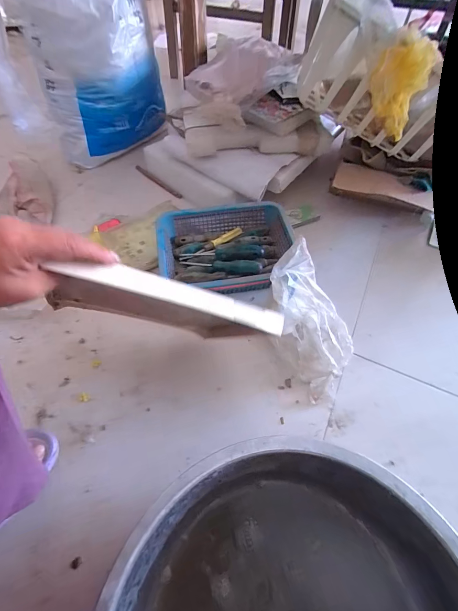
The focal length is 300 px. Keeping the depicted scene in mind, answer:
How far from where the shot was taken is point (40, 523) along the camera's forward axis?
1.375ft

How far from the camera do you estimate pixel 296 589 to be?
381 mm

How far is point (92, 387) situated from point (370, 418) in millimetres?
486

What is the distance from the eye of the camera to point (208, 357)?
0.565 meters

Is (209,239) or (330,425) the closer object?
(330,425)

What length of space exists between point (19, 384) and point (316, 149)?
0.828 metres

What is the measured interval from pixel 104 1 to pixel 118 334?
66.0 cm

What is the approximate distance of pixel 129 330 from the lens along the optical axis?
585 mm

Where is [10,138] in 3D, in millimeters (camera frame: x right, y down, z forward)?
(-719, -550, 1004)

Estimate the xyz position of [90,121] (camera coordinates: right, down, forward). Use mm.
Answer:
(-355, -472, 782)

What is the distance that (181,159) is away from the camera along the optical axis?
76.4 centimetres

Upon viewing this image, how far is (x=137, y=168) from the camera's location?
2.864ft

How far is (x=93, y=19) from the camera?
2.009ft

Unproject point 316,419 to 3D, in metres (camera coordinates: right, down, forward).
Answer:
(0.147, 0.192, 0.513)

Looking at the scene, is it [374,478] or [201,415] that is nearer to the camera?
[374,478]

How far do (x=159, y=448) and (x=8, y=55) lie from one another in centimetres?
86.9

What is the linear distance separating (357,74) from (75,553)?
95.4cm

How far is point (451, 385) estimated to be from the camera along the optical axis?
576 millimetres

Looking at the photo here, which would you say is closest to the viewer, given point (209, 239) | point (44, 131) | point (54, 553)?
point (54, 553)

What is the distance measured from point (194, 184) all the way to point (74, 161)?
13.82 inches

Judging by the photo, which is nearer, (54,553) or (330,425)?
(54,553)

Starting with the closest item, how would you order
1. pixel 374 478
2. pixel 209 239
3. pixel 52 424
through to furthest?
pixel 374 478 → pixel 52 424 → pixel 209 239

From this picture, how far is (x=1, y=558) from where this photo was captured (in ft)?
1.299
